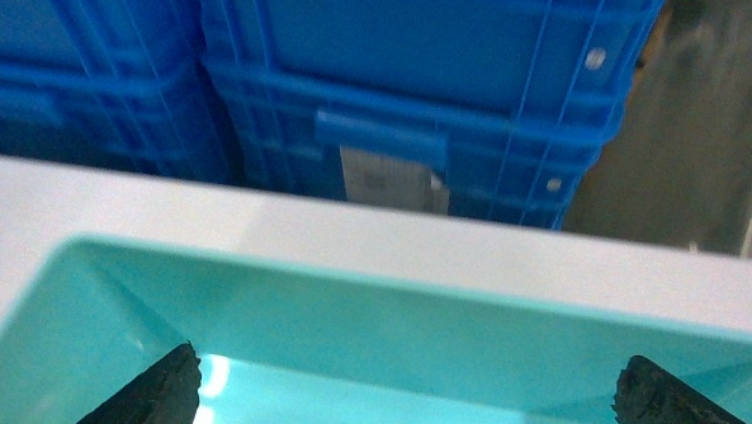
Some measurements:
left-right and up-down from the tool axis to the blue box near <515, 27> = 7.8 cm to the right, 3.5 cm up
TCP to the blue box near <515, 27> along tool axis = 24.7 cm
